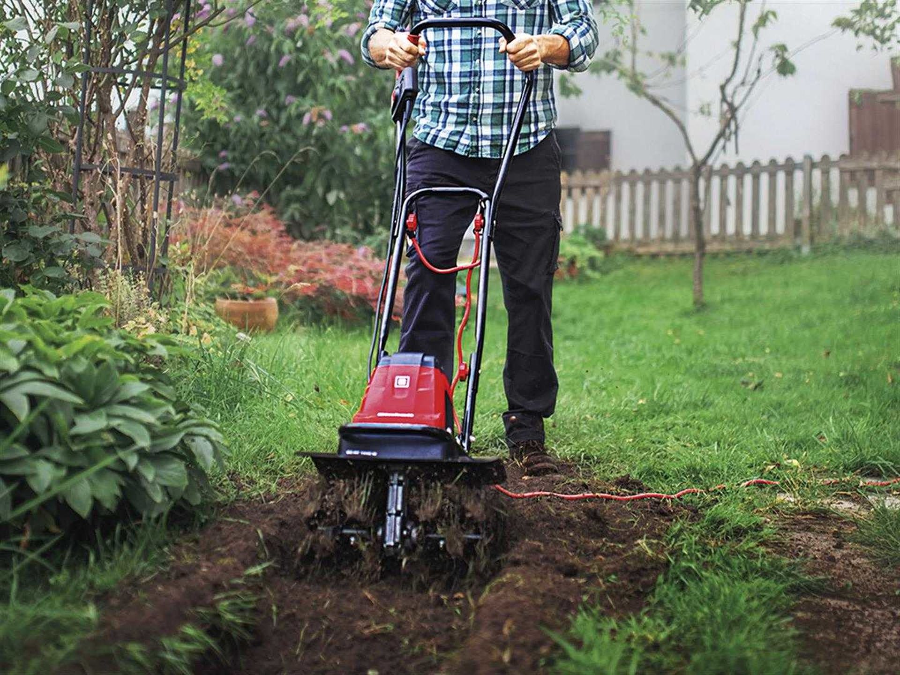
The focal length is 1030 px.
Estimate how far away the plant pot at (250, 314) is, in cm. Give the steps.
Edges: (216, 313), (278, 311)
Real size ≈ 37.5 cm
Size in pixels = √((278 - 216)² + (313 - 311)²) = 62 px
Depth = focal length · real size / size in pixels = 1030 · 37.5 / 62 = 623.0 cm
